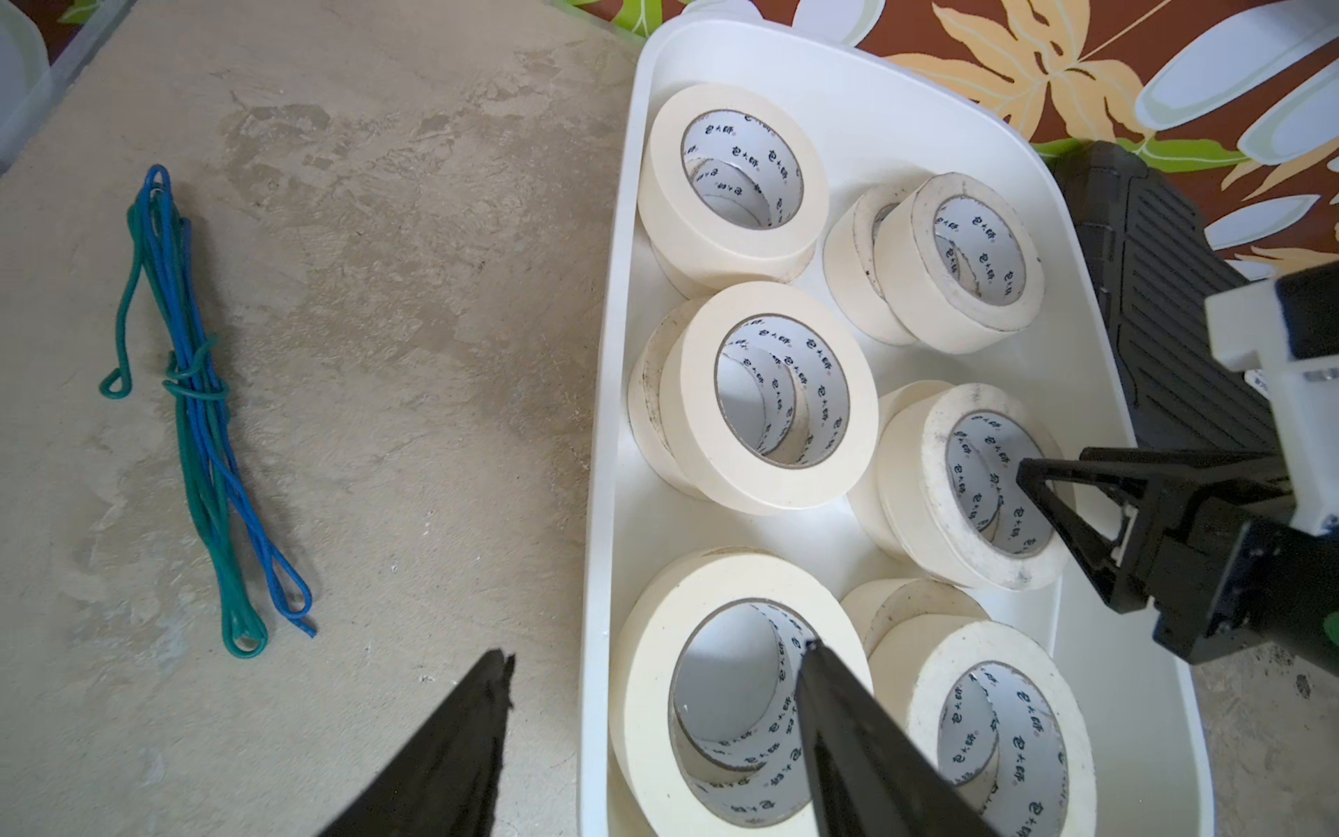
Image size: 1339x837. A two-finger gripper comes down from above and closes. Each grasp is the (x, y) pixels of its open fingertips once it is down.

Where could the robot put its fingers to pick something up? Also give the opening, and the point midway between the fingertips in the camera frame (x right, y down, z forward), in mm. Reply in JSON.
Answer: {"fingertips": [[160, 422], [262, 391]], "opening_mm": 42, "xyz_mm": [-222, -2, 231]}

